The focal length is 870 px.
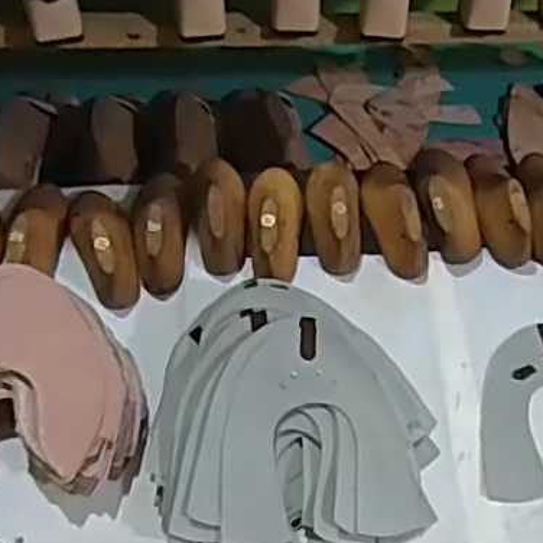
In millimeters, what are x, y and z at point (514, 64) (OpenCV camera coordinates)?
(342, -291, 1219)

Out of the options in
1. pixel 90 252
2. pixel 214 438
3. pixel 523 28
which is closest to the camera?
pixel 214 438

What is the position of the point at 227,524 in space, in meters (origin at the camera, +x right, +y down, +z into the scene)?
(-0.032, 0.184, 0.630)

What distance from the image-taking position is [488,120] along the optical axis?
116.4 cm

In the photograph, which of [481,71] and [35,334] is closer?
[35,334]

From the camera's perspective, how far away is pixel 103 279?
77.8cm

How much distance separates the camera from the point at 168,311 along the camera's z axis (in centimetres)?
80.4

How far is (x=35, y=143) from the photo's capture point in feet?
3.427

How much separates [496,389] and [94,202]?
418 mm

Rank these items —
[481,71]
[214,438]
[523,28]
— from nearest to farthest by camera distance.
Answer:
[214,438]
[523,28]
[481,71]

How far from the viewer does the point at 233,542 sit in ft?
2.058

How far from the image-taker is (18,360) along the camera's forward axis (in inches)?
27.52

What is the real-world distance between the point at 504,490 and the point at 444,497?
0.166 ft

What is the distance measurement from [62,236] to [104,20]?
0.218 m

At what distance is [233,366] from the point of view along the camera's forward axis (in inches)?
26.70

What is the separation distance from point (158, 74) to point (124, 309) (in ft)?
1.729

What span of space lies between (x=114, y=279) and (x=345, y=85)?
1.810 feet

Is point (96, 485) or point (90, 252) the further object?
point (90, 252)

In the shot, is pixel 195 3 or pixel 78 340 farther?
pixel 195 3

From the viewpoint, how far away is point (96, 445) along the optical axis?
65.9 centimetres

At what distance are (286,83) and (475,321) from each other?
0.565m

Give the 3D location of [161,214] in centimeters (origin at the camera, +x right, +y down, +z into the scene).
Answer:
(-9.8, -5.0, 80.0)

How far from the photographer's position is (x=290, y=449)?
2.200 feet
